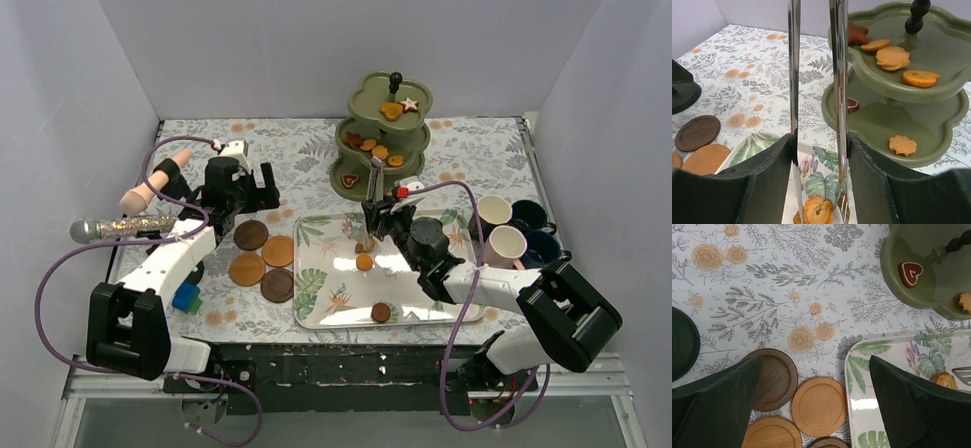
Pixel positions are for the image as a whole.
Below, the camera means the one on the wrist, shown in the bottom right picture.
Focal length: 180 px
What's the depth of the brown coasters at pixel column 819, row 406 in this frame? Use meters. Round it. 0.28
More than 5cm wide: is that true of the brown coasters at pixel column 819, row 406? Yes
